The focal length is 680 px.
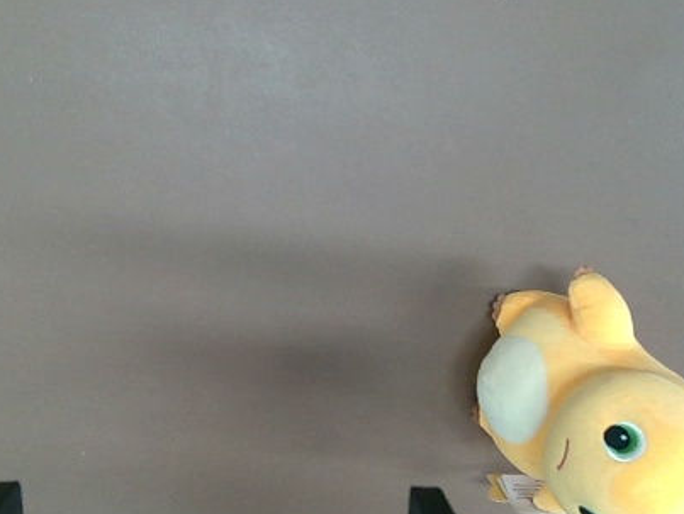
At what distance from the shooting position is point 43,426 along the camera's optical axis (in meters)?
0.590

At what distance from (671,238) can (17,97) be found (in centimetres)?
56.2

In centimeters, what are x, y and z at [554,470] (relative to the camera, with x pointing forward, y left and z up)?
(51.0, -15.3, -15.5)

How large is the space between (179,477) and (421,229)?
0.318m

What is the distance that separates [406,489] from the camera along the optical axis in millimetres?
663

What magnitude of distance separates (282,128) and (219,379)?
0.754 ft

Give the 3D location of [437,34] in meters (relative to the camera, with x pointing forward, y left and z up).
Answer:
(0.558, -0.076, 0.180)

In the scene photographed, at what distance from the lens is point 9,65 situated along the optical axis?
526mm

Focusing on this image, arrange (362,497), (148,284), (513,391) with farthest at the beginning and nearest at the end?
1. (362,497)
2. (148,284)
3. (513,391)

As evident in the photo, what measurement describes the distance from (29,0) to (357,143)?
288 millimetres

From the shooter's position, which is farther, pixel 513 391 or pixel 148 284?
pixel 148 284

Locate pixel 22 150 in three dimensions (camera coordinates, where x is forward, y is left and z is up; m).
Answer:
(0.539, 0.266, 0.090)

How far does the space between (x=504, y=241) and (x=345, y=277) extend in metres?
0.140

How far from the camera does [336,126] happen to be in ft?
1.847

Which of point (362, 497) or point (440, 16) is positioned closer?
point (440, 16)

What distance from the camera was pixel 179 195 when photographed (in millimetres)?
561

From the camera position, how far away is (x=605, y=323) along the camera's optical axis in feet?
1.669

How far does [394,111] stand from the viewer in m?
0.565

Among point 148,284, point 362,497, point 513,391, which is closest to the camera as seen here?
point 513,391

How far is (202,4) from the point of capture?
534mm

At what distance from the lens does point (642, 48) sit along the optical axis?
1.904ft

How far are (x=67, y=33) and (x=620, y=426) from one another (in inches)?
19.47

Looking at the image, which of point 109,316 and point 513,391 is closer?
point 513,391
